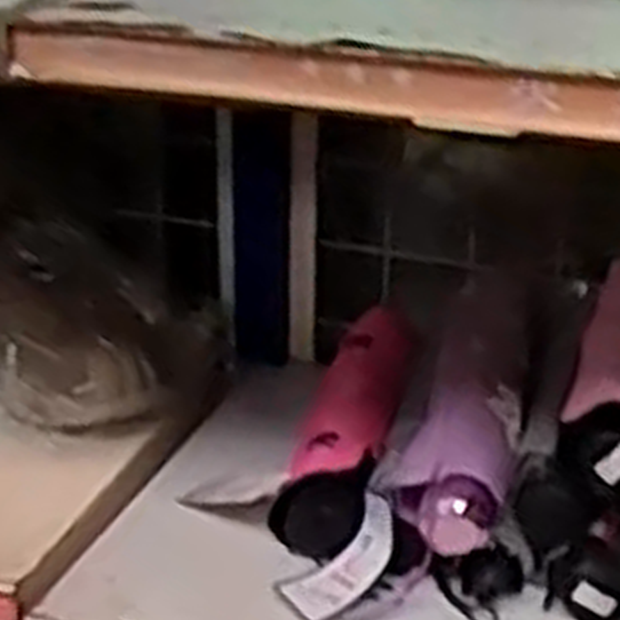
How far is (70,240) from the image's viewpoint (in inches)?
37.07

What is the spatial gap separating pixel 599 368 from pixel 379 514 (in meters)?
0.143

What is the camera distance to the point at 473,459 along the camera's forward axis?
28.48 inches

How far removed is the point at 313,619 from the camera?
28.55 inches

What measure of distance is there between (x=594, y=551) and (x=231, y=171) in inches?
15.13

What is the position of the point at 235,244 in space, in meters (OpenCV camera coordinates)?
(-0.050, -0.044, 0.969)

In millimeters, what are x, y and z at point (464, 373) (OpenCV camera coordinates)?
(87, 36, 794)

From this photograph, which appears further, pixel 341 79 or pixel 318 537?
pixel 318 537

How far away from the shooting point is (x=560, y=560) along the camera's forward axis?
2.398 ft

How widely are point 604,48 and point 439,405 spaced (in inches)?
9.77

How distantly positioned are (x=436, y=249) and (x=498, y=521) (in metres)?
0.319

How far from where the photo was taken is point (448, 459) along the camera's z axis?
72.9 cm

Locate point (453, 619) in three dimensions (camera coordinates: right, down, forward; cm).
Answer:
(7.4, 16.0, 72.0)

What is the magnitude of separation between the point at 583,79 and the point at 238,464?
436mm

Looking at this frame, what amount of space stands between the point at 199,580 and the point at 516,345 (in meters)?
0.236

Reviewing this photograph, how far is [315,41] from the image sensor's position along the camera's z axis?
1.926ft

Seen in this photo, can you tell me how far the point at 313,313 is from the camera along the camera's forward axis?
3.260 feet

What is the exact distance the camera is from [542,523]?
739 millimetres

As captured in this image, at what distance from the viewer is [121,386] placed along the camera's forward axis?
2.794 ft
